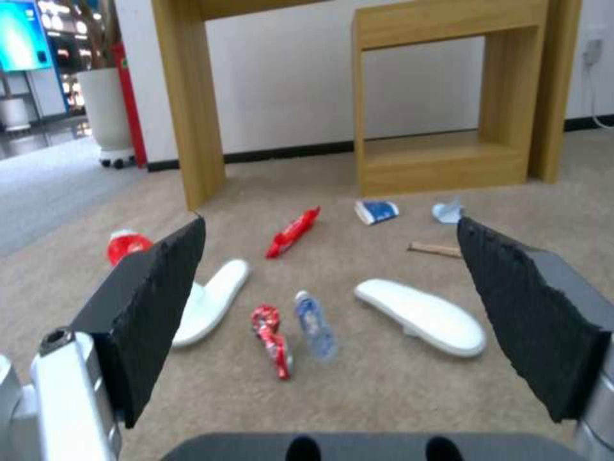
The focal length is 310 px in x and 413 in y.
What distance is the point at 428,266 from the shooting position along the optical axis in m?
0.742

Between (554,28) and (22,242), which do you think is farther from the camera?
(22,242)

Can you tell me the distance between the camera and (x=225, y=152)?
6.046 feet

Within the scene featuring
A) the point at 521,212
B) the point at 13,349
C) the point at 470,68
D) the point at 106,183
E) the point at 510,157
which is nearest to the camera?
the point at 13,349

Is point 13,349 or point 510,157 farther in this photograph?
point 510,157

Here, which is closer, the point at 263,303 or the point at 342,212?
the point at 263,303

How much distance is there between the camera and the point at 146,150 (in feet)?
6.152

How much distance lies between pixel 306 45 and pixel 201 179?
809 mm

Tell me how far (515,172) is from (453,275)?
598 mm

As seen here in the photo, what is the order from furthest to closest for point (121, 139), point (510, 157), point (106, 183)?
point (121, 139) → point (106, 183) → point (510, 157)

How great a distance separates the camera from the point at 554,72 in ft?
3.278

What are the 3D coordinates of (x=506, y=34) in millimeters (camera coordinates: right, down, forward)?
(738, -549, 1129)

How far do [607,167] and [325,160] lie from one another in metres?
1.155

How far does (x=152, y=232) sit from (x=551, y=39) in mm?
1454

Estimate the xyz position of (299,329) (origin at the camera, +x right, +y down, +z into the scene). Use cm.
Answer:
(-1.7, 14.6, 61.4)

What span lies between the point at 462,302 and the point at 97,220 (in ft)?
4.494

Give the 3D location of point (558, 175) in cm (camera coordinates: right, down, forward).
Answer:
(92.2, -15.5, 111.5)

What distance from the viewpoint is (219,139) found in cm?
154.0

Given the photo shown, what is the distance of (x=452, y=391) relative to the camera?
0.466 metres

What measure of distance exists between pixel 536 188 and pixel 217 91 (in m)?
1.567

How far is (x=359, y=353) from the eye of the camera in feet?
1.798

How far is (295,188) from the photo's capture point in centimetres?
133.5

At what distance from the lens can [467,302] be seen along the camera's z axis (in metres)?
0.621
